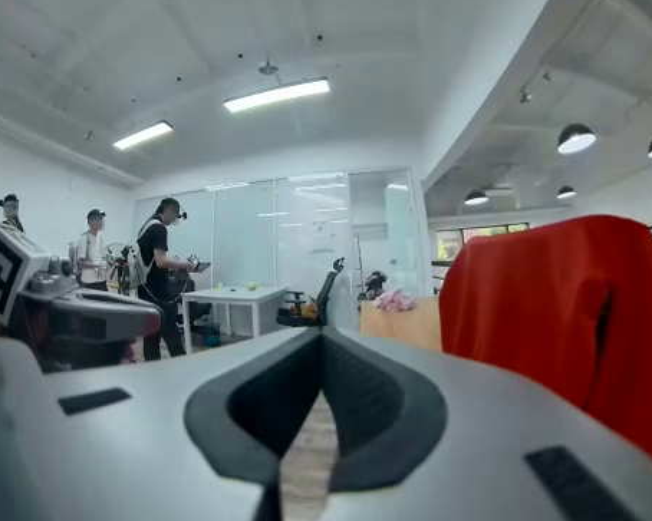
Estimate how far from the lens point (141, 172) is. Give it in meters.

3.776 m

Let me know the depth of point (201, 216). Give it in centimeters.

341.4 cm

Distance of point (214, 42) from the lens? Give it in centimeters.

172.2 cm

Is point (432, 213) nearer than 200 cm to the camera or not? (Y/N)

N

